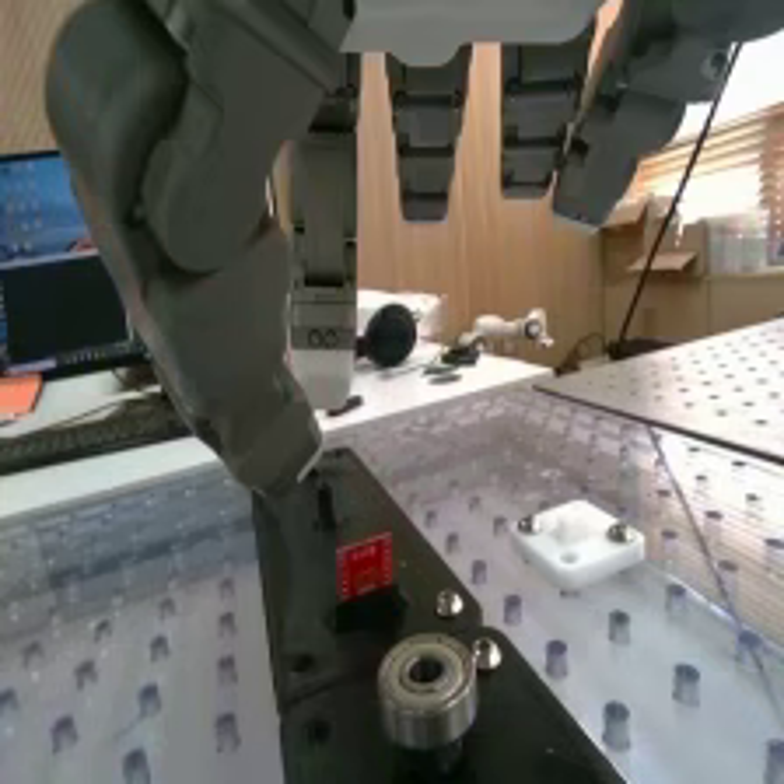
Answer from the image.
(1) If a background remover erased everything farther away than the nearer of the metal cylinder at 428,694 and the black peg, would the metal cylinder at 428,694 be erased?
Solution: No
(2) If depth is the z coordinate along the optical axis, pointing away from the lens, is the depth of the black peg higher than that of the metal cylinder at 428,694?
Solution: Yes
